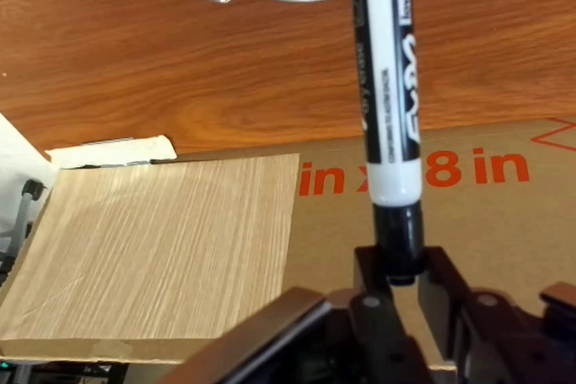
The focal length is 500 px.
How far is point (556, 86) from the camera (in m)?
0.309
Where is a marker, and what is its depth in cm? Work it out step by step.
Position in the image: (391, 94)
Opposite edges: (365, 134), (419, 129)
Apparent size = sqrt((419 - 365)^2 + (134 - 129)^2) = 54 px
True size: about 1.6 cm
Distance from the camera = focal length * true size / apparent size = 500 * 1.6 / 54 = 14.8 cm
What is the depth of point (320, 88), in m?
0.330
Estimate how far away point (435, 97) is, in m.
0.325
